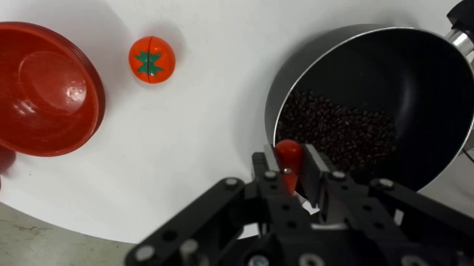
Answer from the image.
> In this gripper camera view, is the orange-red toy tomato near (152, 59) too wide to fit between fingers that open to 0.03 meters? (Y/N)
Y
> what's the camera-frame offset from the red bowl near (52, 89) to the orange-red toy tomato near (152, 59) (left/right, up/down, forward/back)? Answer in meters.
right by 0.152 meters / up by 0.029 meters / back by 0.044 meters
